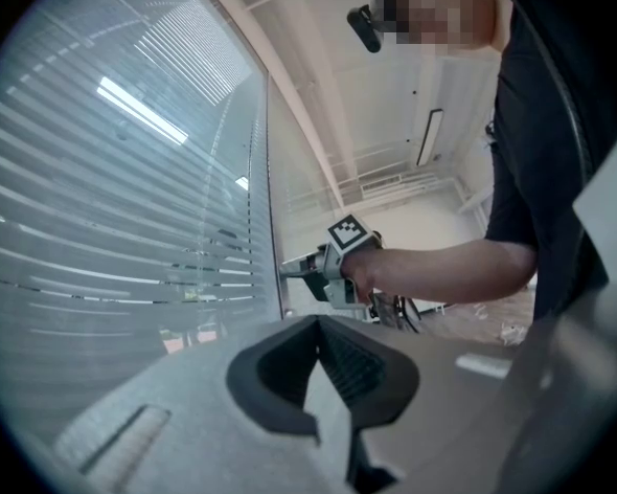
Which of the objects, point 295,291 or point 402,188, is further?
point 402,188

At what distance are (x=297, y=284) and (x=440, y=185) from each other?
371.0 cm

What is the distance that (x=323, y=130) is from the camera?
2.096 meters

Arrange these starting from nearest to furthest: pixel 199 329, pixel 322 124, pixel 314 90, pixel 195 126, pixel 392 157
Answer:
pixel 199 329 < pixel 195 126 < pixel 314 90 < pixel 322 124 < pixel 392 157

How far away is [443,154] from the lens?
7.429ft

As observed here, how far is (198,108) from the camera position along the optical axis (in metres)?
0.205

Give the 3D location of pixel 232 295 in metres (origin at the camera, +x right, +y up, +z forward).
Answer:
(-0.122, -0.080, 0.236)

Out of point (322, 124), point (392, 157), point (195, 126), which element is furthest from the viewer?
point (392, 157)

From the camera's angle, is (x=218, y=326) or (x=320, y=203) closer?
(x=218, y=326)

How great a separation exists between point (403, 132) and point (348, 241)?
10.064ft

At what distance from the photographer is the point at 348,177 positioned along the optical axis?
123.83 inches

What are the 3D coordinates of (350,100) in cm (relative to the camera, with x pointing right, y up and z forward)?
(59.0, 199.2, 162.7)

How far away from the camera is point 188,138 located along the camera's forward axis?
0.193 metres

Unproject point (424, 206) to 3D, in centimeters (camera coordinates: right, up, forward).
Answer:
(250.3, 84.1, 290.8)

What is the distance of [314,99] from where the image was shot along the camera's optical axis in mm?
1617

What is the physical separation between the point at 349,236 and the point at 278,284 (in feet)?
0.596

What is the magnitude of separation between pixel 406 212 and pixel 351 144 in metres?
1.834

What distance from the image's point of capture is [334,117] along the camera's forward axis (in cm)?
188.4

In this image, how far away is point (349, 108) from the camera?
173.2cm

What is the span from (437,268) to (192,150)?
41.7 centimetres

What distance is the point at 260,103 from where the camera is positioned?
465 mm

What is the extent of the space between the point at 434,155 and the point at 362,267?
3.573 meters

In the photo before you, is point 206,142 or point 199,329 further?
point 206,142
